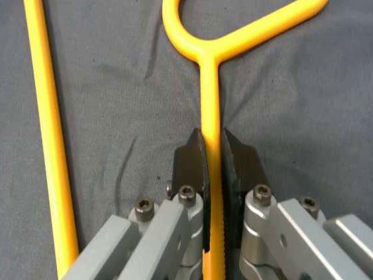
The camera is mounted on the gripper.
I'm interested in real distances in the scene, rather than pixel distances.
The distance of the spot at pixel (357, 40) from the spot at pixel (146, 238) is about 177 mm.
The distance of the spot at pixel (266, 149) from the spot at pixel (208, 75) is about 54 mm.
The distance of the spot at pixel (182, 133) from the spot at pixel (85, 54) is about 83 mm.
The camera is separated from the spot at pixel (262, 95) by 148 mm.
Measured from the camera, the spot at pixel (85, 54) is 157 mm away.
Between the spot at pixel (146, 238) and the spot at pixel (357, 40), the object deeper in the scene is the spot at pixel (357, 40).
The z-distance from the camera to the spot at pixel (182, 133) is 145 mm.
